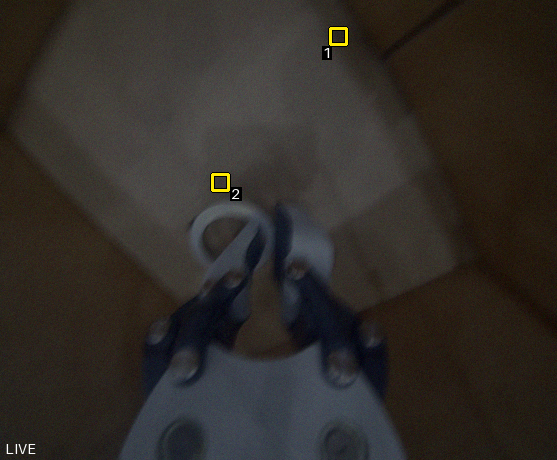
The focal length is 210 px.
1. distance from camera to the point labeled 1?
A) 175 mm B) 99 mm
B
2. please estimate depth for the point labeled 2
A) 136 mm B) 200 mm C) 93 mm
A
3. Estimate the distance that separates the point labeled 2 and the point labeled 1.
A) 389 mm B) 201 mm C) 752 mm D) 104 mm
D
